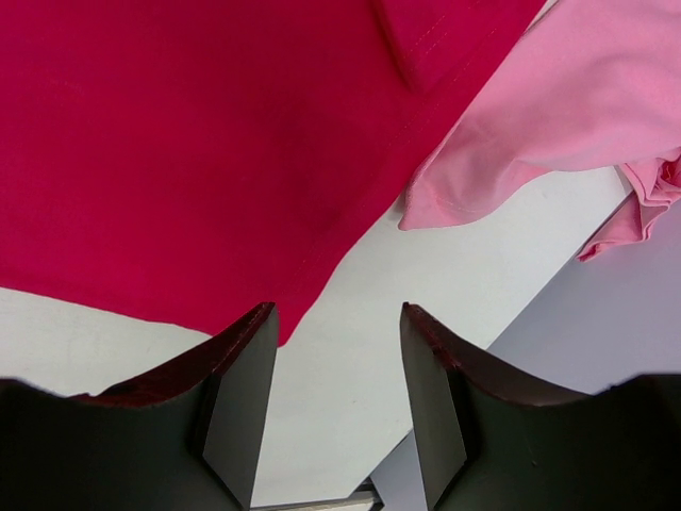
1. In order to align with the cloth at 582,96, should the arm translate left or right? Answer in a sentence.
I'd say right.
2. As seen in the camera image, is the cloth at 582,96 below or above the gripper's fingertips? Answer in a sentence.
The cloth at 582,96 appears above the gripper's fingertips in the camera image.
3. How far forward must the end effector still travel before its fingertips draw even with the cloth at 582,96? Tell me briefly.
About 11.4 centimetres along the axis.
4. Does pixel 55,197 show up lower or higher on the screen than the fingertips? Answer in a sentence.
In the image, pixel 55,197 appears higher than the fingertips.
